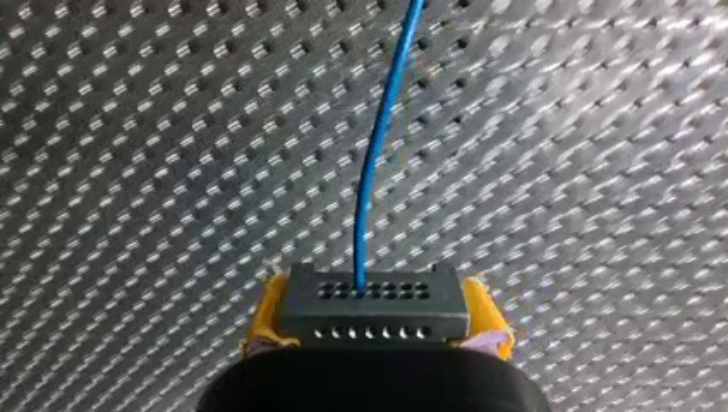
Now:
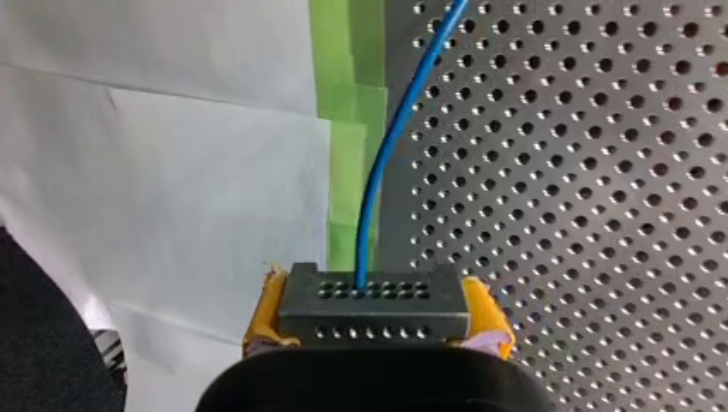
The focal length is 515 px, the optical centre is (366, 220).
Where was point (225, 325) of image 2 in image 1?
out of view
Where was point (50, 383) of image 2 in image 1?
out of view
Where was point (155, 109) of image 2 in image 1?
out of view
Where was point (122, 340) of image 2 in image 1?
out of view
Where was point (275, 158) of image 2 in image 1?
out of view
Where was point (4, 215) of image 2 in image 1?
out of view
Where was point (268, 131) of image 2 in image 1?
out of view
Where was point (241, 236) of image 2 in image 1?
out of view
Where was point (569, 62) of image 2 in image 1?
out of view
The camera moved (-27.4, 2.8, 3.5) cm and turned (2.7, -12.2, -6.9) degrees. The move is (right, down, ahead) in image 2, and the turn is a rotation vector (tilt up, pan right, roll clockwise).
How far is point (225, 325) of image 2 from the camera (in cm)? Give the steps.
In image 1: out of view, so can't triangulate
Depth ≈ 50.2 cm
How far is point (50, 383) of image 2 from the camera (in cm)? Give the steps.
In image 1: out of view, so can't triangulate
Depth ≈ 54.4 cm
